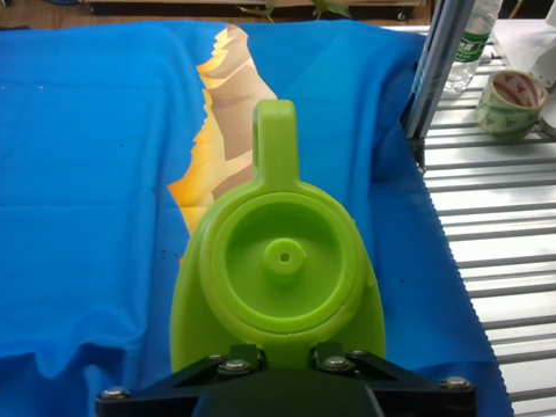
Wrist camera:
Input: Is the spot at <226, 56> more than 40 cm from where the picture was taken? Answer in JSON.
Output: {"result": true}
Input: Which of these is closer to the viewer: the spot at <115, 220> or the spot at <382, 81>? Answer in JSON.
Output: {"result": "spot at <115, 220>"}
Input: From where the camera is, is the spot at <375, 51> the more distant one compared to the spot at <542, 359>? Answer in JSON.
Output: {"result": true}
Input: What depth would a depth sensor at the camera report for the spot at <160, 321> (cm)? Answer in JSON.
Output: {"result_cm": 56.6}
